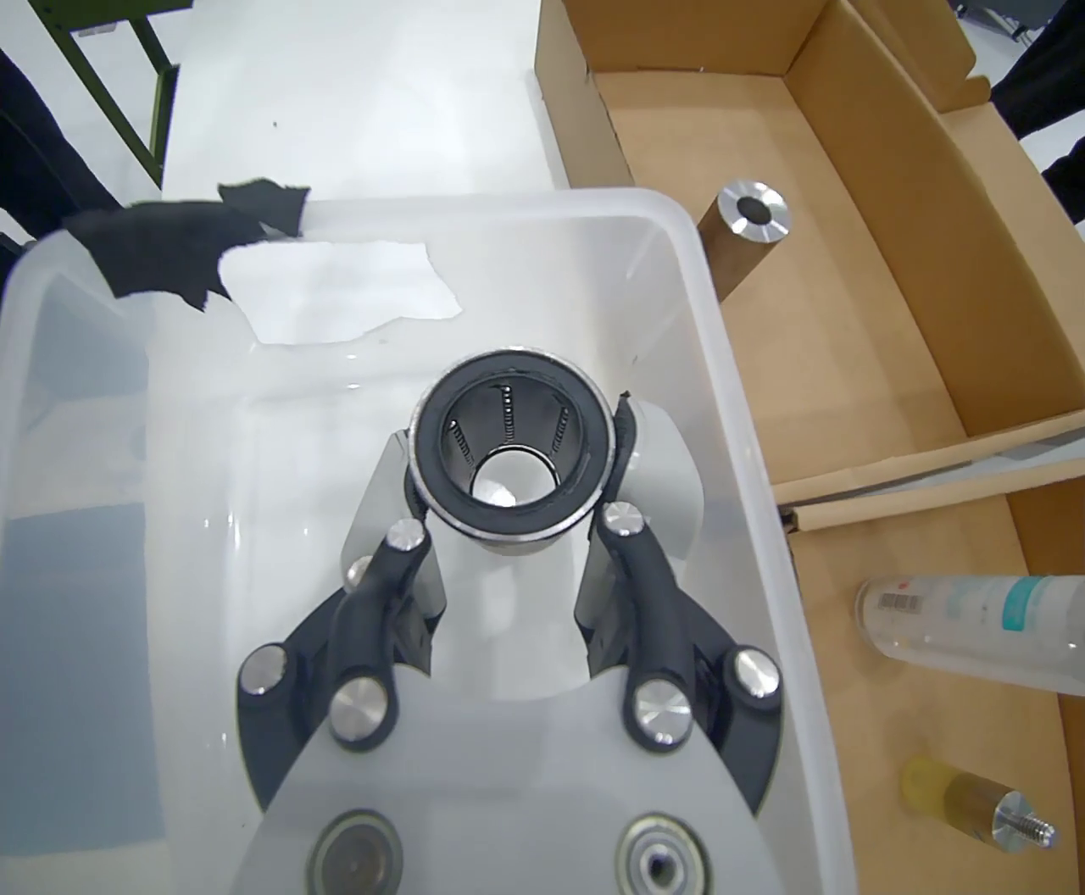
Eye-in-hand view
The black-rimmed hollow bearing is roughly 51 mm across.
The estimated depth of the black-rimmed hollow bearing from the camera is 111 mm.
